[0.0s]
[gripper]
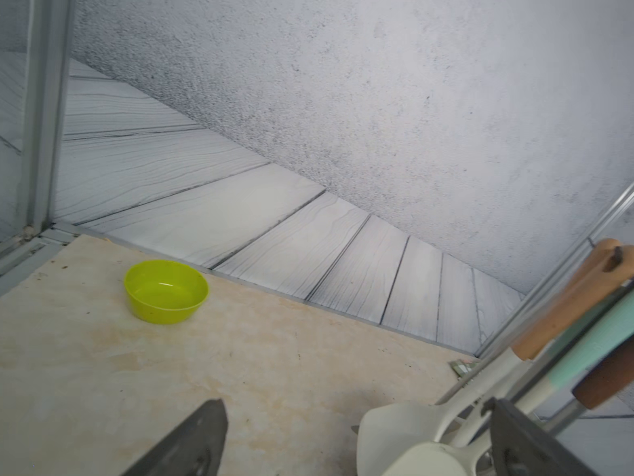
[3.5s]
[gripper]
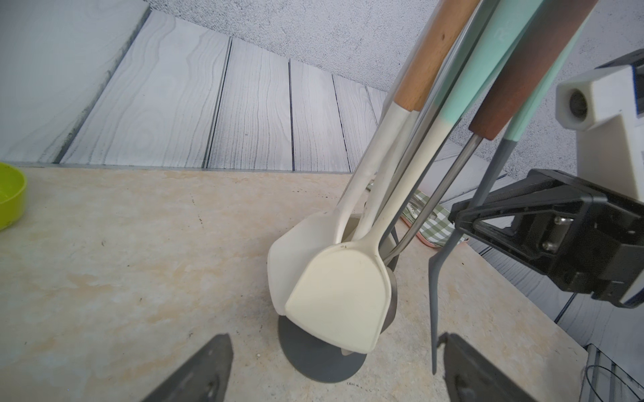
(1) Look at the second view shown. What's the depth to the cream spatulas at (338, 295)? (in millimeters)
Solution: 210 mm.
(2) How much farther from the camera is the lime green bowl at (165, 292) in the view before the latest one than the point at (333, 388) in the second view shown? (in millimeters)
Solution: 207 mm.
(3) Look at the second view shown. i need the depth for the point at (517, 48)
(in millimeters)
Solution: 129 mm.
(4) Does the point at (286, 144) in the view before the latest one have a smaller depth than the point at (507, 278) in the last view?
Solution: Yes.
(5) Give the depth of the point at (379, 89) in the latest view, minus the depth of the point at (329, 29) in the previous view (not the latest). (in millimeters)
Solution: 227 mm.
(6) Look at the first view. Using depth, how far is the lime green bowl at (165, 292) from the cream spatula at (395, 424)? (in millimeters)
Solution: 406 mm.
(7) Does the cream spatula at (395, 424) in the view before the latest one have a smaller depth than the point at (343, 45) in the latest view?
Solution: Yes.
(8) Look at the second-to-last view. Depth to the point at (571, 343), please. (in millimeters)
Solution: 205 mm.
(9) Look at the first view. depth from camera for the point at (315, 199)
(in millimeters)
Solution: 577 mm.
